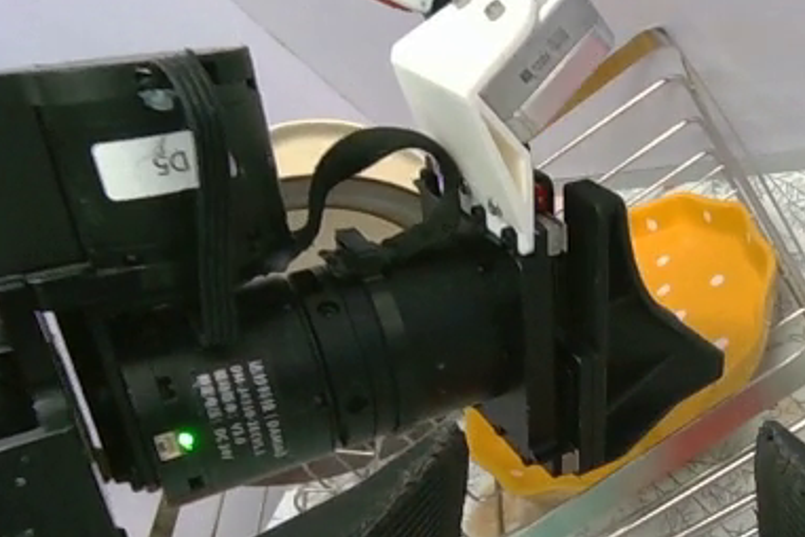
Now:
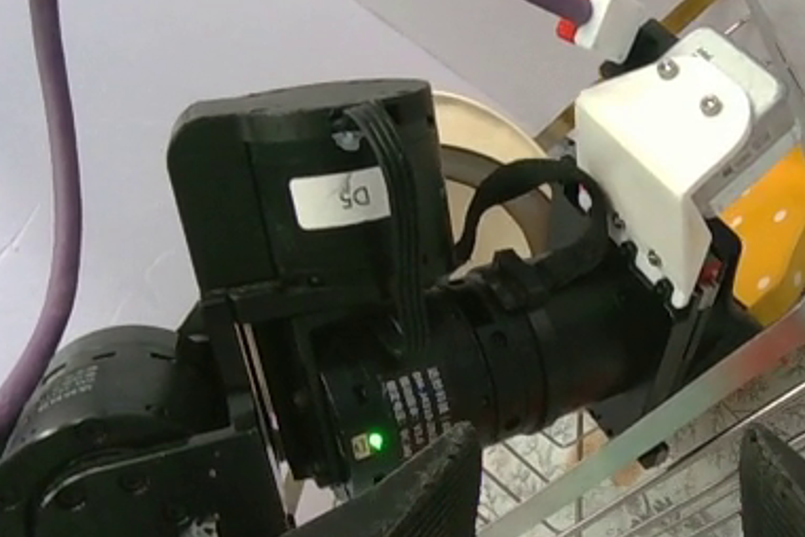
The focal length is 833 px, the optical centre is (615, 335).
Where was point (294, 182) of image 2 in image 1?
moved
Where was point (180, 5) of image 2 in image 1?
out of view
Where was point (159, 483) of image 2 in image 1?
moved
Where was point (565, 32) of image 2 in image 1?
moved
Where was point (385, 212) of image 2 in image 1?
moved
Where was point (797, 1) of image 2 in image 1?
[727, 65]
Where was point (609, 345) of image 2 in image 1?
moved
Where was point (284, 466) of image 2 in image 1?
moved
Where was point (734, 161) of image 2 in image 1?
moved
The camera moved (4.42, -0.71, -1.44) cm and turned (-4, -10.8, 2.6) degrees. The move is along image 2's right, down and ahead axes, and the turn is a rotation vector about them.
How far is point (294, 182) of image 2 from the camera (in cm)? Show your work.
Match in image 1: it moved, so can't triangulate
Depth ≈ 20.8 cm
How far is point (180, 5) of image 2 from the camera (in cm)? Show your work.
Match in image 1: out of view, so can't triangulate
Depth ≈ 62.5 cm
